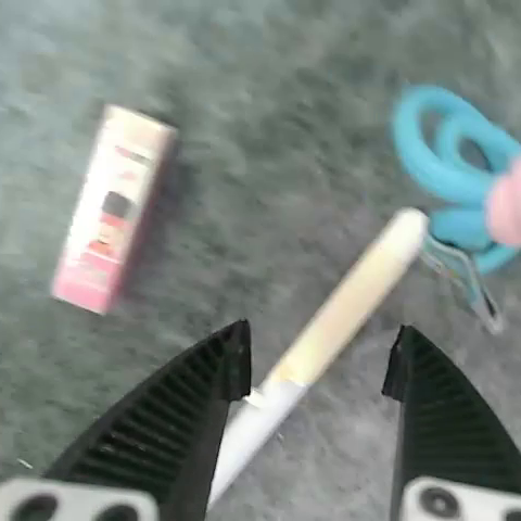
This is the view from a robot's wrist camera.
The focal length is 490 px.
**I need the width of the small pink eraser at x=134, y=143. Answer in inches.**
0.7 in.

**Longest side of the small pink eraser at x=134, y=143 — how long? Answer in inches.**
2.3 in.

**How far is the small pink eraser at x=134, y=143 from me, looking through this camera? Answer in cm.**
13.4 cm.

